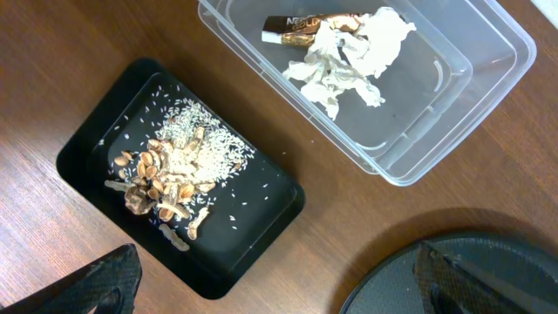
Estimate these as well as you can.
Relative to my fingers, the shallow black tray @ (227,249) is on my left.
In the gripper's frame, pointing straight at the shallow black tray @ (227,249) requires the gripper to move down.
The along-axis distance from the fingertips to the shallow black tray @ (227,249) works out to 21.8 cm.
